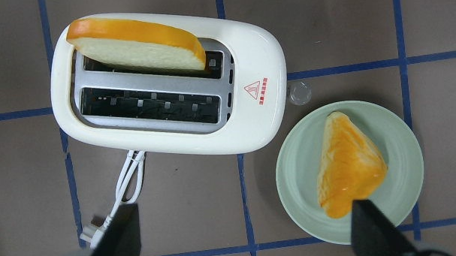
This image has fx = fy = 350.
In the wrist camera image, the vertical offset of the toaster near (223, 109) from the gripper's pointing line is 1.4 centimetres up.
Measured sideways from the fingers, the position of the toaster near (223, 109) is 0.6 centimetres left.
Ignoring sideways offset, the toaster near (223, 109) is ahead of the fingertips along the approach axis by 16.8 centimetres.
